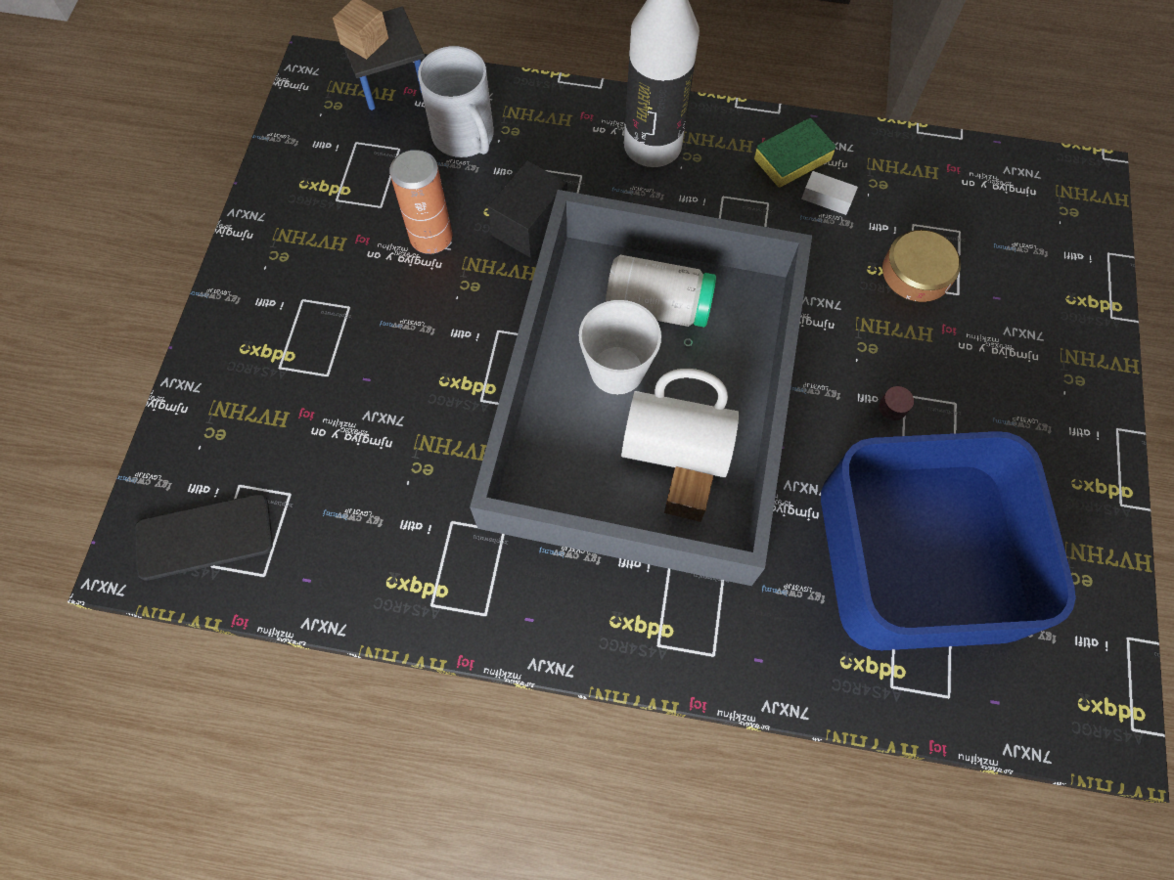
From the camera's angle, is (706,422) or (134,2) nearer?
(706,422)

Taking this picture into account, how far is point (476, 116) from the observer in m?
1.087

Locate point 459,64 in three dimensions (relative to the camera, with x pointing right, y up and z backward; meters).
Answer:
(-0.159, 0.469, -1.130)

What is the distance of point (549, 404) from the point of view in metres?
1.038

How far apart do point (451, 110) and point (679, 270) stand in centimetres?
34.4

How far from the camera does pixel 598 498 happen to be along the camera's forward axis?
0.996 meters

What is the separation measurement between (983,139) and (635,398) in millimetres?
627

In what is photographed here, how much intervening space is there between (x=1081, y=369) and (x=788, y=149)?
17.36 inches

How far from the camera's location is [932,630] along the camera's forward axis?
0.858 metres

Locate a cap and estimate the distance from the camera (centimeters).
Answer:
(896,403), 101.9 centimeters

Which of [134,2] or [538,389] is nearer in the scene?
[538,389]

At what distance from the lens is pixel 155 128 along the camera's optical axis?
6.940 feet

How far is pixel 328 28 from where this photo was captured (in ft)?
7.335

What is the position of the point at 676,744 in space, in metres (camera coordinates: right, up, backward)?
(0.158, -0.539, -1.605)

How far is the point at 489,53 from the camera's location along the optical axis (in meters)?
2.209

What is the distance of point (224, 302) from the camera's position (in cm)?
109.0

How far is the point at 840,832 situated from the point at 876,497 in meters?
0.832

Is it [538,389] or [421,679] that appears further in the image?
[421,679]
